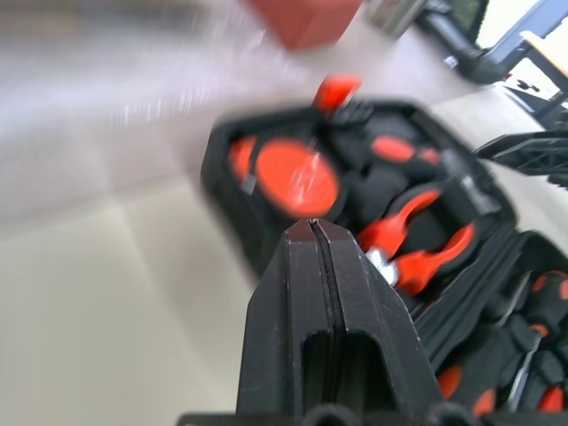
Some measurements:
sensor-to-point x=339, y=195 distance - 20.5 centimeters.
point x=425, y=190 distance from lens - 24.3 centimeters.
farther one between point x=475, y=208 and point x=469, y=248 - Point x=475, y=208.
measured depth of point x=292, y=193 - 18.4 centimeters.
